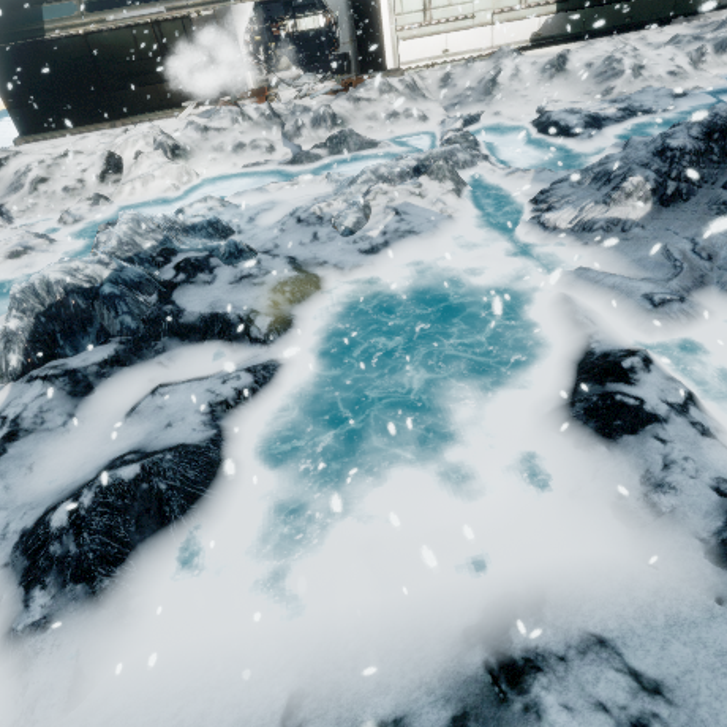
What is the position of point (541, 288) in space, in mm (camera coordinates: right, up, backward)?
(2546, 1061, -7244)

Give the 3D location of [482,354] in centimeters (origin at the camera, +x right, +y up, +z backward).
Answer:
(152, 10, -643)

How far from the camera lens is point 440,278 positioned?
8.06m

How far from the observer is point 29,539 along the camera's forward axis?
439 cm

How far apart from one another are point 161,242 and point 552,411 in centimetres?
681

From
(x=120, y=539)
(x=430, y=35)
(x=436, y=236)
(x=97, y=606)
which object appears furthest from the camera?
(x=430, y=35)

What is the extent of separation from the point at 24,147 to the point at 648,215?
19.9 meters

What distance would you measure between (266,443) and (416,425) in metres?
1.67

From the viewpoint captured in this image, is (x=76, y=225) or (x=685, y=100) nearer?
(x=76, y=225)

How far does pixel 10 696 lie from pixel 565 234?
28.5 ft

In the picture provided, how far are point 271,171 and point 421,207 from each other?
257 inches

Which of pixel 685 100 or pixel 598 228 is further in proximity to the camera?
pixel 685 100

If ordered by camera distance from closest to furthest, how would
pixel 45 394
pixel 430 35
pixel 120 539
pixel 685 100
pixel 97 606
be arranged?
1. pixel 97 606
2. pixel 120 539
3. pixel 45 394
4. pixel 685 100
5. pixel 430 35

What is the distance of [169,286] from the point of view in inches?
305

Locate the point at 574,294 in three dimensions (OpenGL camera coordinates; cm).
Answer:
(286, 92, -686)

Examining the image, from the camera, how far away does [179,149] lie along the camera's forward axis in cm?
1543

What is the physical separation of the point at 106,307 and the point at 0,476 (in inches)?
105

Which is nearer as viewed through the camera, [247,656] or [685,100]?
[247,656]

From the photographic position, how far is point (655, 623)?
10.6 feet

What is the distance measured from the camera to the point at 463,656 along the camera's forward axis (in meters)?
3.27

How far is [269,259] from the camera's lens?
839 cm

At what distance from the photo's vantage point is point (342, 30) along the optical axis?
18499mm

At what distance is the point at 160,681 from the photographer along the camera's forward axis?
3540mm
